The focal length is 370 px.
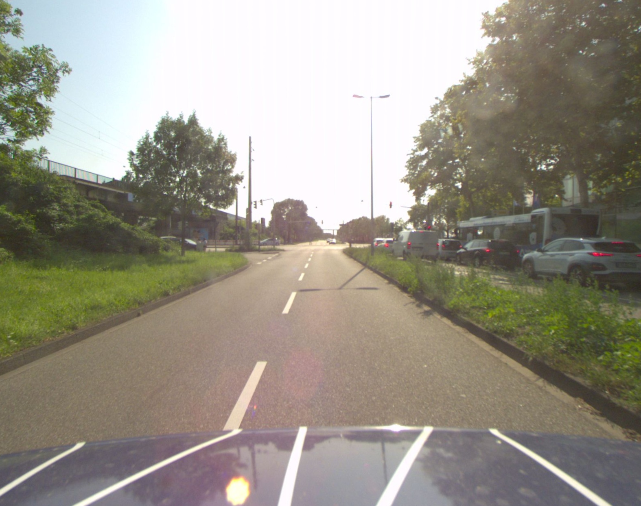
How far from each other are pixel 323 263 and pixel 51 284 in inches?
567

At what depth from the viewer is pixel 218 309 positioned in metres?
8.82

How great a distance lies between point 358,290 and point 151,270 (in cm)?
794

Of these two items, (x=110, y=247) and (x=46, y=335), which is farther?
(x=110, y=247)

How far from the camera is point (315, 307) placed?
29.3 ft

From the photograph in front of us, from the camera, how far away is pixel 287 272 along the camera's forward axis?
17811mm

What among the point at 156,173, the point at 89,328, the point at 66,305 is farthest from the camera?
the point at 156,173

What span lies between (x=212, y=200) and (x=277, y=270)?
5502 millimetres

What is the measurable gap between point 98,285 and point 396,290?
8890mm

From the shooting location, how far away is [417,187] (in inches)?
1546

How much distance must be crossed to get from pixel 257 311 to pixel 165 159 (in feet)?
48.8

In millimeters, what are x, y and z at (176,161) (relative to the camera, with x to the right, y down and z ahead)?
(-8464, -5292, 20977)

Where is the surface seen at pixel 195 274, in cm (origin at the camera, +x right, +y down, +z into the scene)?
(-429, 73, 1235)

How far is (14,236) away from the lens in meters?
12.6

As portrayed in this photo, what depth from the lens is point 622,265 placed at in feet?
35.5

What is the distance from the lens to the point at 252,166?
136 ft

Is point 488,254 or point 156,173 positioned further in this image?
point 156,173

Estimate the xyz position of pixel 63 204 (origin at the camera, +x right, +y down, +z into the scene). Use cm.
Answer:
(-1397, -263, 1928)

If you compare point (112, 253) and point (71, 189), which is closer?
point (112, 253)

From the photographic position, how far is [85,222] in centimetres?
1882

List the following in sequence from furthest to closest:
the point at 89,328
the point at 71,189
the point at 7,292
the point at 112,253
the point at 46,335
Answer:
the point at 71,189 → the point at 112,253 → the point at 7,292 → the point at 89,328 → the point at 46,335

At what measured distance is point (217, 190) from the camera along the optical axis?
66.3ft

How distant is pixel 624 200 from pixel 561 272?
114 ft
